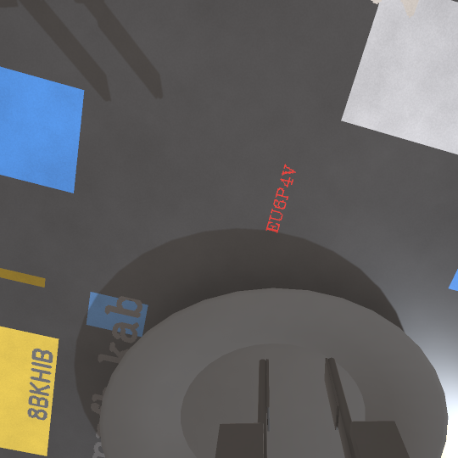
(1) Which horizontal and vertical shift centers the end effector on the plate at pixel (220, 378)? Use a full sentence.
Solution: The planar move that aligns the end effector with the plate is 4.2 cm to the left and 7.4 cm down.
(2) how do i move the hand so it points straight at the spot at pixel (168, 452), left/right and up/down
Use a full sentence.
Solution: To center the spot at pixel (168, 452) on the tool axis, the gripper moves 8.2 cm to the left and 13.4 cm down.
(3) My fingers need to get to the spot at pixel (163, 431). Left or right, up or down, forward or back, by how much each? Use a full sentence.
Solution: For the jaws to reach the spot at pixel (163, 431), they need to travel 8.4 cm to the left, 11.5 cm down and 6.3 cm forward.
